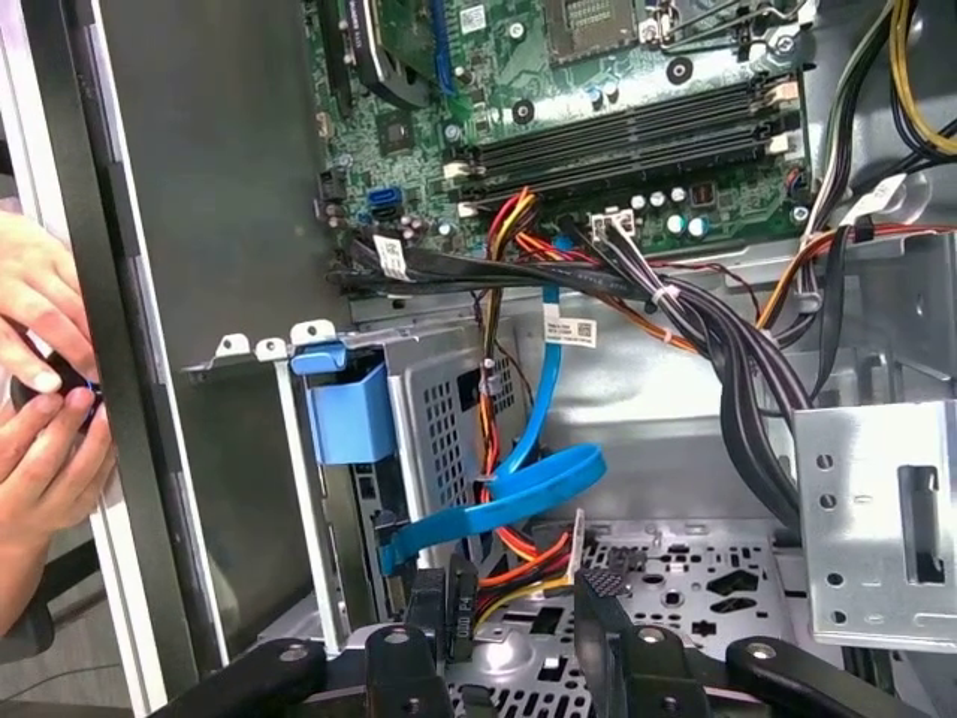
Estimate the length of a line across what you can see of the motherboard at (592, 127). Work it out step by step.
Real size ≈ 24.5 cm
Opposite edges: (317, 127), (803, 127)
Apparent size = 803 − 317 = 486 px
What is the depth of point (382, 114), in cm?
32.4
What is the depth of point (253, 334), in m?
0.263
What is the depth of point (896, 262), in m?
0.160
